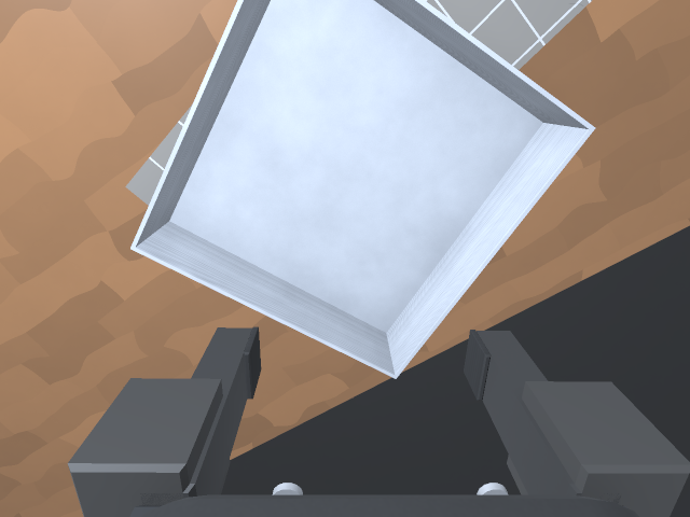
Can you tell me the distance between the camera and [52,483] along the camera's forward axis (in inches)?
23.19

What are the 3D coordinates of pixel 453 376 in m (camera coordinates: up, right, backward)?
(-0.387, 0.356, -1.324)

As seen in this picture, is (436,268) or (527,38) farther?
(436,268)

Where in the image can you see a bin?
(354, 169)

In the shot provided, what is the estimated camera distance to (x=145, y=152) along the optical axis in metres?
0.413

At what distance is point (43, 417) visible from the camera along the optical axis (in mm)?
542

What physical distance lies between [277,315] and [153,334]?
0.198 meters

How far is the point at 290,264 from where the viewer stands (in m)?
0.461

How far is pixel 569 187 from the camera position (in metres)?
0.436

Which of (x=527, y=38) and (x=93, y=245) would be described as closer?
(x=527, y=38)

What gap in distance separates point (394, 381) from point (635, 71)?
3.645ft

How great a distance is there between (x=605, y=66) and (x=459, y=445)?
4.474 feet

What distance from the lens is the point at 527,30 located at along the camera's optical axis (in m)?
0.377

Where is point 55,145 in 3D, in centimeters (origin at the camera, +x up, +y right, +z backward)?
(11.4, -29.3, -40.9)

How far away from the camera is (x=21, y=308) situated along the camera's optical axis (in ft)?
1.571

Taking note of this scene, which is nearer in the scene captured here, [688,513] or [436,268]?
[436,268]

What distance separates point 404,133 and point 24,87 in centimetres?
37.1

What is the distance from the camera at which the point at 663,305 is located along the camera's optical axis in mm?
1237
